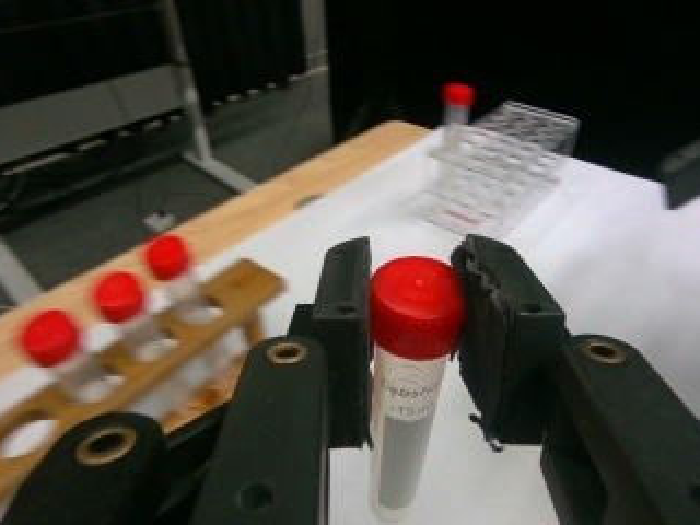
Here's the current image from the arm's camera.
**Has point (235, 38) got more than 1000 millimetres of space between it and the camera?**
Yes.

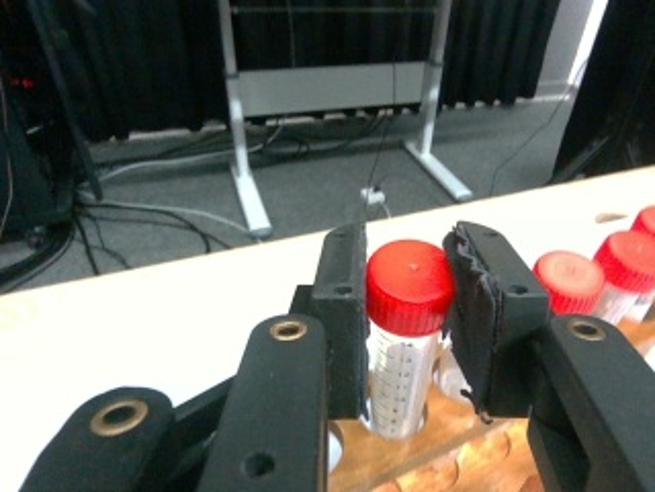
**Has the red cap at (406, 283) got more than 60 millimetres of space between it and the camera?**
Yes.

